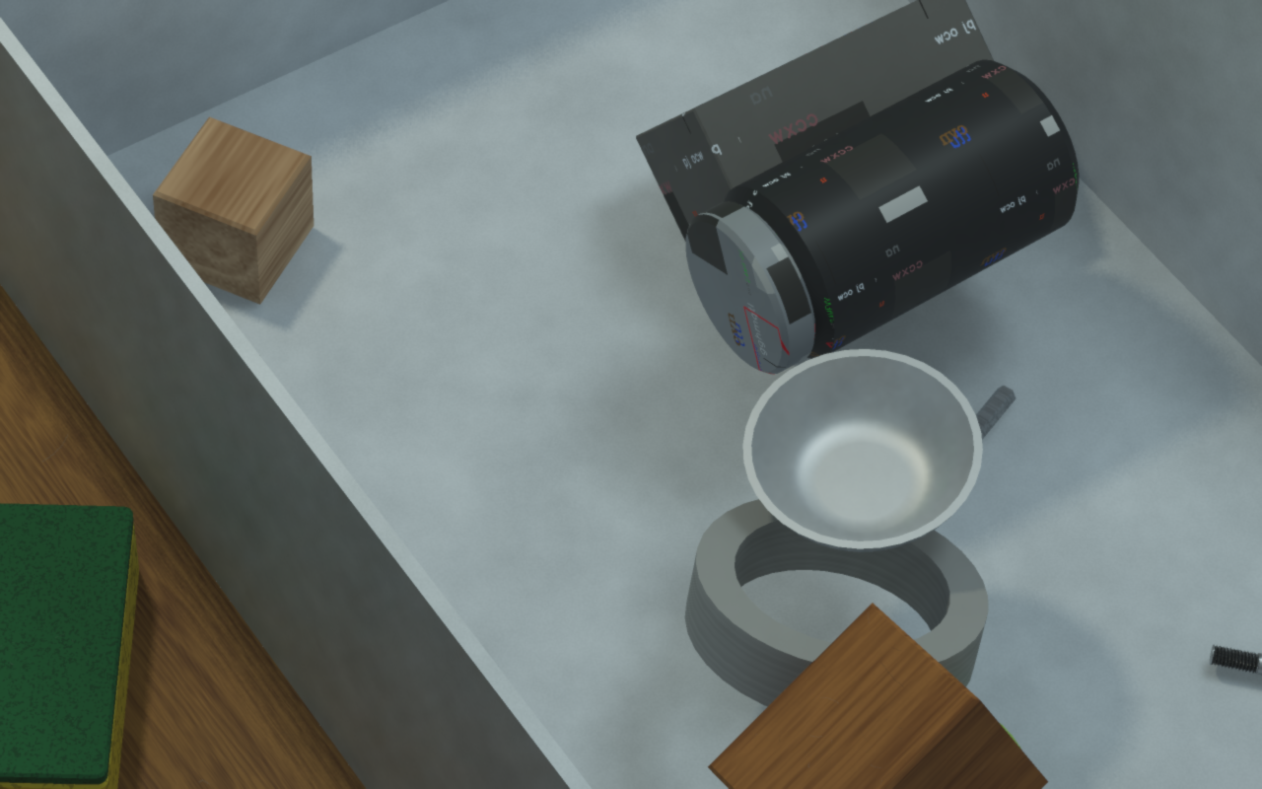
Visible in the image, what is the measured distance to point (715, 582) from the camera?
3.969 ft

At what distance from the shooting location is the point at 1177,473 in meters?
1.351

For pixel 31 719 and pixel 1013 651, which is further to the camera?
pixel 1013 651

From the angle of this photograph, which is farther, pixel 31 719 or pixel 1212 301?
pixel 1212 301

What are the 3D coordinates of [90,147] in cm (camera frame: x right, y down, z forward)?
(-18.5, -8.4, 120.5)

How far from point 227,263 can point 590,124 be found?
0.170 meters

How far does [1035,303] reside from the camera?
55.06 inches

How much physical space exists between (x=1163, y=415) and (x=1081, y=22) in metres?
0.158

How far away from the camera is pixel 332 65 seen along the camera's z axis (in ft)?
4.781

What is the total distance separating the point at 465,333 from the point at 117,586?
0.192m

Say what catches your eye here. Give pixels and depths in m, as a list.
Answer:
- bolt [1236, 659]: 1.289 m
- cube [237, 207]: 1.350 m

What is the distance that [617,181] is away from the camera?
142.6 cm

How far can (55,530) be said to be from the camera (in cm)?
126.8

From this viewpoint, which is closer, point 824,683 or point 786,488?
point 824,683

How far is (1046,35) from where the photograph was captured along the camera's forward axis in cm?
141.3

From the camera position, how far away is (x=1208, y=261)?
138.4cm

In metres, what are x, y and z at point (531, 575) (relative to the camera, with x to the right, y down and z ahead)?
(-0.037, 0.067, 1.309)

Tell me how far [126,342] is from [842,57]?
0.298m
